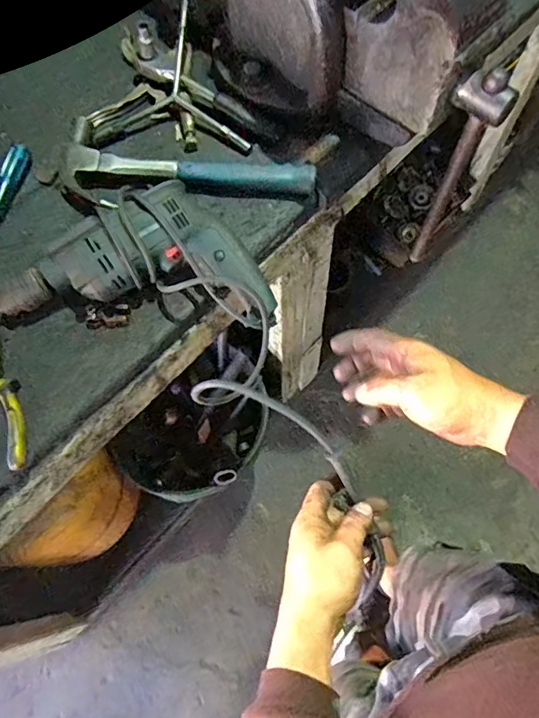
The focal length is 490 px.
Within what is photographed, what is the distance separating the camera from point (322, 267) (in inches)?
32.14

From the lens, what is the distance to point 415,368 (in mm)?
415

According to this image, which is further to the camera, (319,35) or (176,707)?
(176,707)

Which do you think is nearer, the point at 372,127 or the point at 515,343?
the point at 372,127

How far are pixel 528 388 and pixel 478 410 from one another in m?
1.09

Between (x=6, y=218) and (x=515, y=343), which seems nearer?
(x=6, y=218)

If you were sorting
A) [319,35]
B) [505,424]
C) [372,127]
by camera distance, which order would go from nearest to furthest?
[505,424], [319,35], [372,127]

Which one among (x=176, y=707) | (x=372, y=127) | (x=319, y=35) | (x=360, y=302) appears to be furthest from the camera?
(x=360, y=302)

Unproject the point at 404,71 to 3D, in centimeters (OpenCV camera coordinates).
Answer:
(14.7, -31.1, 53.1)

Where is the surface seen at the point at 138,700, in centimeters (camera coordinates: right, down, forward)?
(-28.6, 74.5, 107.1)

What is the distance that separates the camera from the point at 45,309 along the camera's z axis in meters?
0.56

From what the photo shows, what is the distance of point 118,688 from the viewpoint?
3.533ft

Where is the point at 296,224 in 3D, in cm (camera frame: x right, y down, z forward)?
(3.4, -17.3, 63.3)

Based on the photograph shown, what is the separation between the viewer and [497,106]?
52.2 cm

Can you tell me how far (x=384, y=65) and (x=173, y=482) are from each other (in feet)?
2.48

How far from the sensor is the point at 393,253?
1.30m

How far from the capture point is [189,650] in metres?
1.11

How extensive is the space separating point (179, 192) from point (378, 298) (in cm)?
86.1

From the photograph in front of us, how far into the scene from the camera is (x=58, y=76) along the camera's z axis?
668 millimetres

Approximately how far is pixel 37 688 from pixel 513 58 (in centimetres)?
166.7

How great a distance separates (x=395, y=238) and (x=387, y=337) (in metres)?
0.86

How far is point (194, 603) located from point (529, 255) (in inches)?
49.69

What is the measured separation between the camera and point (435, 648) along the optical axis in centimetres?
47.9
